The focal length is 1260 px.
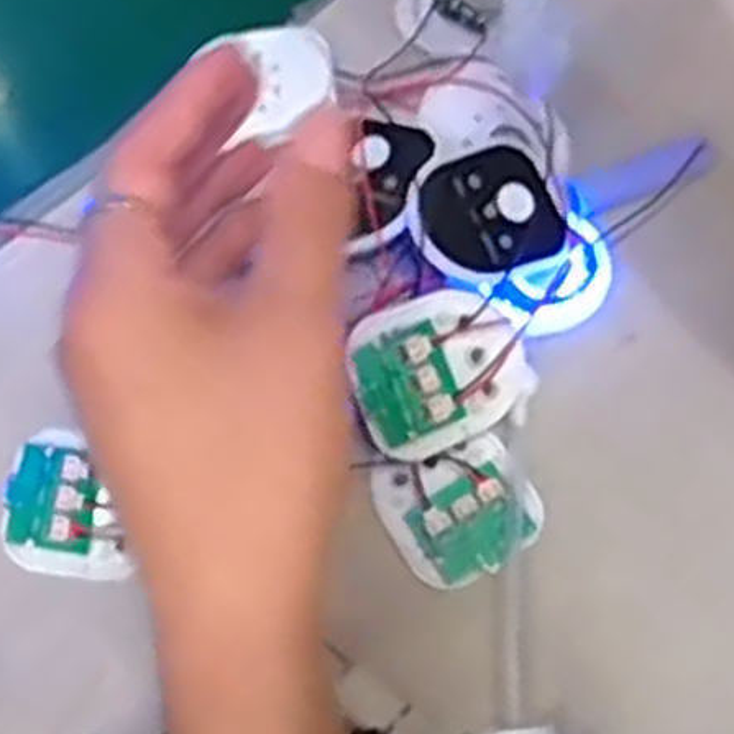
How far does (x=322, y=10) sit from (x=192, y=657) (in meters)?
0.277

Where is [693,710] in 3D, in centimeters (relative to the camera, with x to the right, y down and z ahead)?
(10.7, 11.3, 41.5)

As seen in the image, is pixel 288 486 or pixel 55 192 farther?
pixel 55 192

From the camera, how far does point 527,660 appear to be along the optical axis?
412 millimetres

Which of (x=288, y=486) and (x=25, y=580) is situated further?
(x=25, y=580)

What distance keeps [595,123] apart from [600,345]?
0.084 m

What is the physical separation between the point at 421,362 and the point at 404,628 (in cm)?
8.9

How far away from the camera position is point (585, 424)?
0.441 m

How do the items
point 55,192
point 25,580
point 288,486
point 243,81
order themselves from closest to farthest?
point 288,486, point 243,81, point 25,580, point 55,192

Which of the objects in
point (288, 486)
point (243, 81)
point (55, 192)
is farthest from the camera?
point (55, 192)

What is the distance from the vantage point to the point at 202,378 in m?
0.294

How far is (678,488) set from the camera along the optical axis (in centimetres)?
43.9

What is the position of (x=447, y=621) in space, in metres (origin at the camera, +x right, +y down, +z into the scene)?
(0.027, 0.085, 0.419)

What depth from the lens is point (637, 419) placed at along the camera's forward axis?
445 millimetres

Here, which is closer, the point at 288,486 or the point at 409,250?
the point at 288,486

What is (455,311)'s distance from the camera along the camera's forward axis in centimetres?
42.0

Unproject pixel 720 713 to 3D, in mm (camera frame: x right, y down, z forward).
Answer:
(116, 114, 415)

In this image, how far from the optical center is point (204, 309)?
0.303 m

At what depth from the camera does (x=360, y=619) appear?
418 millimetres

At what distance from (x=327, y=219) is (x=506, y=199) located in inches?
5.44

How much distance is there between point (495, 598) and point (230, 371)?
0.162 m

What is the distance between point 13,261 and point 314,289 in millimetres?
175

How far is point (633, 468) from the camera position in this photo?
0.439 metres
